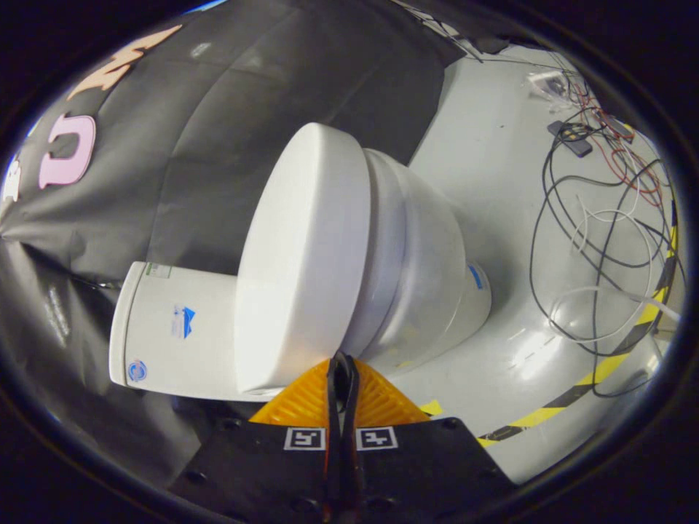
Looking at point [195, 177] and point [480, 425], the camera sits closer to point [480, 425].
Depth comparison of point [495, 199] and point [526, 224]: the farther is point [495, 199].
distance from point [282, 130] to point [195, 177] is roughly 27.2 cm
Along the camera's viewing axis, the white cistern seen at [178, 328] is 37.7 cm out.
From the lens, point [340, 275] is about 11.8 cm away.
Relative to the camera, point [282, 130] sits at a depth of 51.8 cm.
